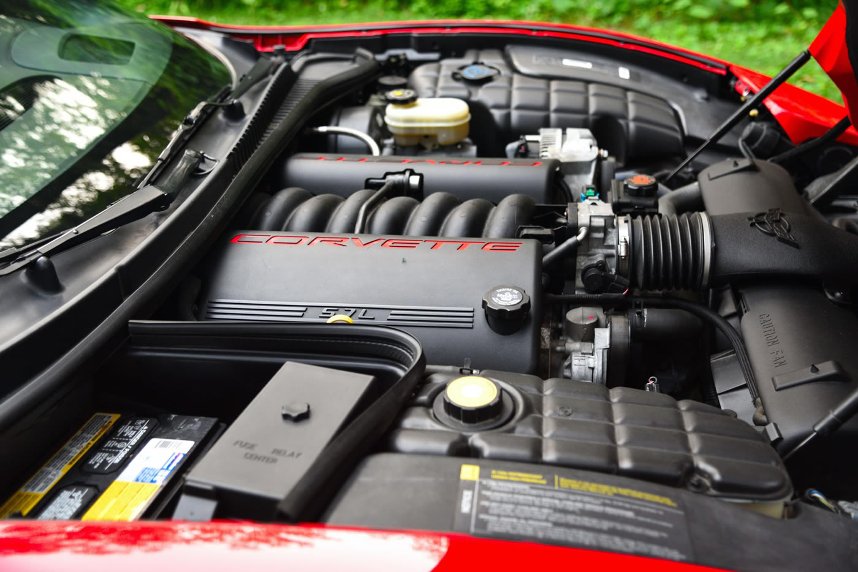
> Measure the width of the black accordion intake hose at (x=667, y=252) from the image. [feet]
That'd be about 0.4ft.
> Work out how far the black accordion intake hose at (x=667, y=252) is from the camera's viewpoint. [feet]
Somewhere near 5.5ft.
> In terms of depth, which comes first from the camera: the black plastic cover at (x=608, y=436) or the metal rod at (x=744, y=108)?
Should be the black plastic cover.
